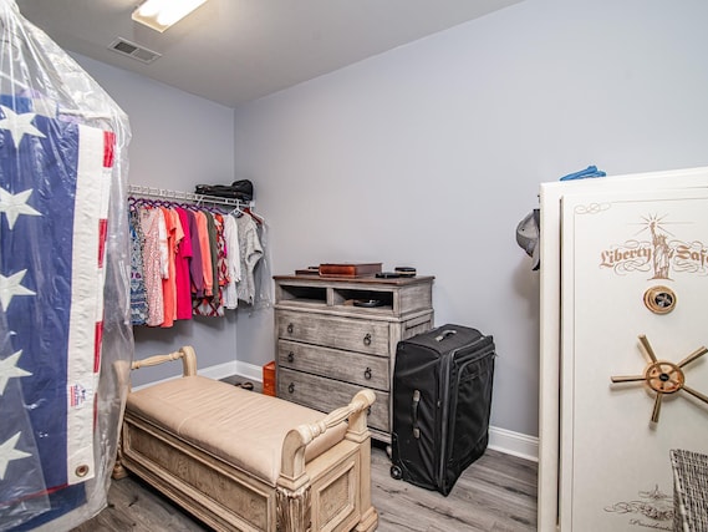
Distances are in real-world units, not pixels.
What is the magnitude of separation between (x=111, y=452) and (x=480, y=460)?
78.6 inches

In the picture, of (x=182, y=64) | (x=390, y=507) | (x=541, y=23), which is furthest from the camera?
(x=182, y=64)

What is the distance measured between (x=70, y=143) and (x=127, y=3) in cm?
214

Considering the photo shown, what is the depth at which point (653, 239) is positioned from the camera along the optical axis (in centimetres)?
123

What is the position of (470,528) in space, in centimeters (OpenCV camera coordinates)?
(50, 112, 159)

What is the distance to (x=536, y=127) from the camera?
2.12m

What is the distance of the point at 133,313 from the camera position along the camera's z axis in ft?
8.12

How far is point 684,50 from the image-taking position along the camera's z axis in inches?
69.0

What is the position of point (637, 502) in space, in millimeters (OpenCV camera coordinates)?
(939, 782, 1242)

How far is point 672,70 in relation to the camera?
1778 mm

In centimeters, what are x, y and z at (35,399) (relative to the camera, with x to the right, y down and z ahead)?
(-50, 21, 58)

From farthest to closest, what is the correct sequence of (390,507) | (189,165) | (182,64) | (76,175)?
1. (189,165)
2. (182,64)
3. (390,507)
4. (76,175)

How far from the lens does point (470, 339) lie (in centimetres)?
204

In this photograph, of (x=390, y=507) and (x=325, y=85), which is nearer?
(x=390, y=507)

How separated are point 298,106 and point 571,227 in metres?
2.54

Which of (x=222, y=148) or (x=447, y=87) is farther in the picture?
(x=222, y=148)

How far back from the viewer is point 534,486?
1873mm

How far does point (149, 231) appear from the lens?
2.63 meters

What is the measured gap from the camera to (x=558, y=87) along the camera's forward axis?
2.05 m

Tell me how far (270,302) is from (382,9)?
8.07 ft

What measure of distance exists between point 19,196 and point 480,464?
231 cm

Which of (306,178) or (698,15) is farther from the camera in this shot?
(306,178)

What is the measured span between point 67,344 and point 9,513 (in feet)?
0.90
